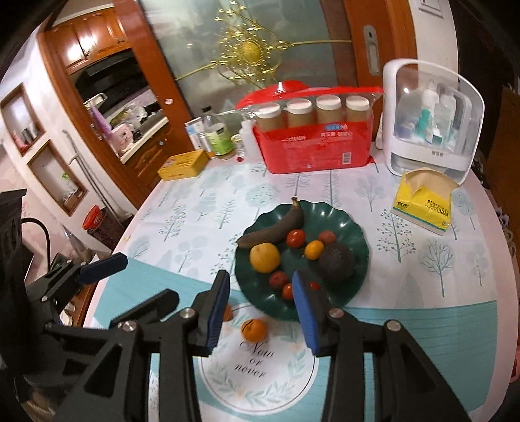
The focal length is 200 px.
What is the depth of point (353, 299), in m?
0.281
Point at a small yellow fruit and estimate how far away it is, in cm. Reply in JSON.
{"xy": [264, 255], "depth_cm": 31.9}
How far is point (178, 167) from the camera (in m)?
0.625
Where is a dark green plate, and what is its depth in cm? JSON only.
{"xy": [320, 216], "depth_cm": 38.3}
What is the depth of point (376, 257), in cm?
31.0
